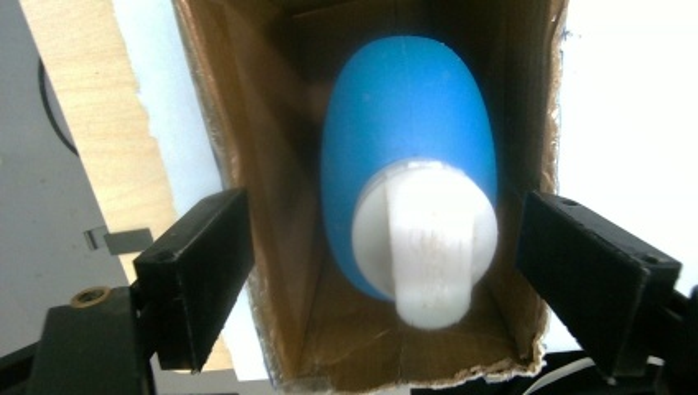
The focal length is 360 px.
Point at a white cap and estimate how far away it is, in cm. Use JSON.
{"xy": [428, 239], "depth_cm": 6.9}
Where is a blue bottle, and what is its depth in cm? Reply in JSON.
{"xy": [407, 124], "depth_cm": 9.1}
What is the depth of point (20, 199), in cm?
106.0
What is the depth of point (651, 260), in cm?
6.1
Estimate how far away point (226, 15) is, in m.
0.119
